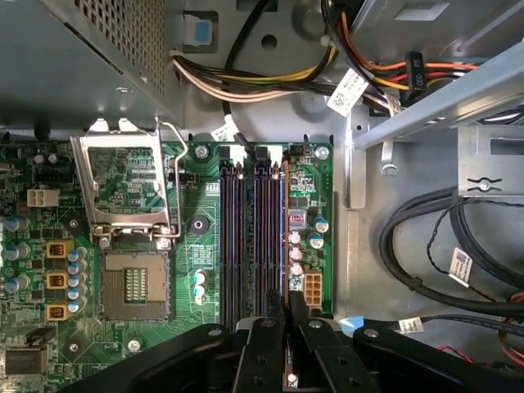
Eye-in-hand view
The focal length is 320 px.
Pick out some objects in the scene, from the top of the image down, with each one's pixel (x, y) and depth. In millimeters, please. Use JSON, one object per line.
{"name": "silver metal bar", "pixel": [496, 85], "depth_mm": 79}
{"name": "capacitor", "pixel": [12, 223], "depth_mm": 182}
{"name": "capacitor", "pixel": [321, 224], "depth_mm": 187}
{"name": "capacitor", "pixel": [295, 237], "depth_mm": 185}
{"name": "capacitor", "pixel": [316, 240], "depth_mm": 188}
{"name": "black cable", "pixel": [386, 250], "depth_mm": 204}
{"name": "capacitor", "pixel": [12, 252], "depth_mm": 183}
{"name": "capacitor", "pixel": [295, 253], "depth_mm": 184}
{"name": "capacitor", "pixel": [76, 255], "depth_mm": 184}
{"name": "capacitor", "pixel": [74, 268], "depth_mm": 184}
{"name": "capacitor", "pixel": [295, 268], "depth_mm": 184}
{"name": "capacitor", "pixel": [199, 277], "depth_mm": 194}
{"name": "capacitor", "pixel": [74, 281], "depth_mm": 184}
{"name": "capacitor", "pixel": [13, 285], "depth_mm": 182}
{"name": "capacitor", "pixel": [198, 290], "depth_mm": 194}
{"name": "capacitor", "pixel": [74, 293], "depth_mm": 184}
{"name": "capacitor", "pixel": [74, 306], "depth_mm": 185}
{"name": "green motherboard", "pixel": [71, 309], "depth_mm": 184}
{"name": "capacitor", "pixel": [134, 345], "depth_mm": 192}

